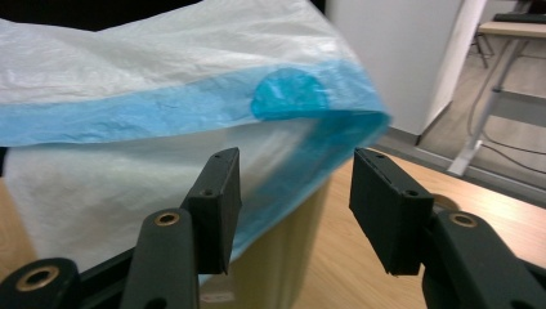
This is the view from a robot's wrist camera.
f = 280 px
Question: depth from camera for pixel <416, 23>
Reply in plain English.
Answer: Pixel <416, 23> sits 1.47m from the camera.

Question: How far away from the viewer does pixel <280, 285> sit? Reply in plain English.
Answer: The depth of pixel <280, 285> is 0.22m.

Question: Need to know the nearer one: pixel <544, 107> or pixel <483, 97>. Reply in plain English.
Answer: From the camera's viewpoint, the closer of pixel <544, 107> and pixel <483, 97> is pixel <544, 107>.

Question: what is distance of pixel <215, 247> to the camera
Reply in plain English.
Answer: The camera sees pixel <215, 247> at a depth of 0.07m.

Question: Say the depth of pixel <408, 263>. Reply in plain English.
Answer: Seen from the camera, pixel <408, 263> lies at a depth of 0.08m.

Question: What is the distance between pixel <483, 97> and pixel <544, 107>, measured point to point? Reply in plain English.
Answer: Straight-line distance, pixel <483, 97> to pixel <544, 107>: 1.18m.

